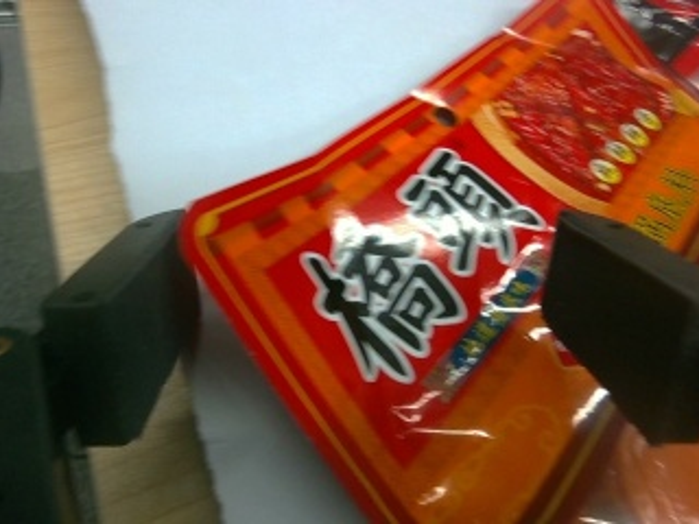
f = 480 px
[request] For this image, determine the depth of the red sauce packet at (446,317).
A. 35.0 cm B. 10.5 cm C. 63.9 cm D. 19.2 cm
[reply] B
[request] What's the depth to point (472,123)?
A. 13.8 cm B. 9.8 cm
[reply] A
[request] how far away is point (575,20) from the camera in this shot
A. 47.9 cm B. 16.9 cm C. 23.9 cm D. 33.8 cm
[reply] B
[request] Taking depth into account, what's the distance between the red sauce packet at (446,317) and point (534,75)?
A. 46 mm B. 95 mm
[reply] B
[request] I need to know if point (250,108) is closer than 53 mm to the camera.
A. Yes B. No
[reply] B
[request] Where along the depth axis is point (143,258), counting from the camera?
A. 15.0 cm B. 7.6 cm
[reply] B
